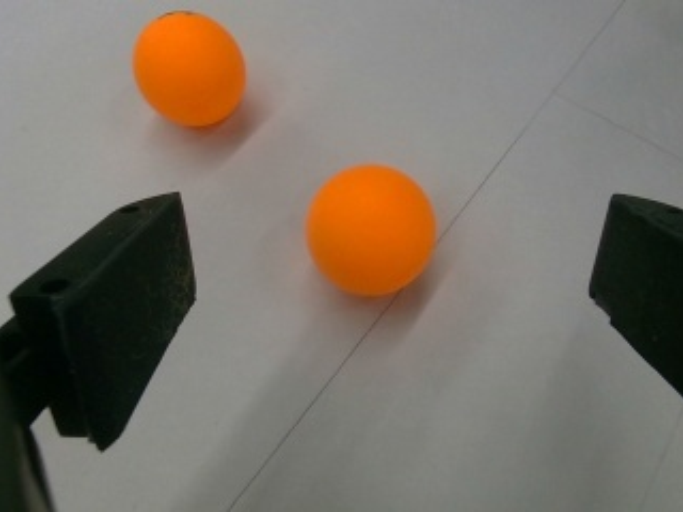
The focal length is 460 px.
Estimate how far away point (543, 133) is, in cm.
19.0
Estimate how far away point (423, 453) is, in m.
0.14
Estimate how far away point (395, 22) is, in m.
0.22
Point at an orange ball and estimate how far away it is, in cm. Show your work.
Location: (188, 58)
Edges: (153, 106), (227, 32)
Apparent size = √((227 − 153)² + (106 − 32)²) = 105 px
True size ≈ 3.7 cm
Depth = focal length × true size ÷ apparent size = 460 × 3.7 ÷ 105 = 16.2 cm
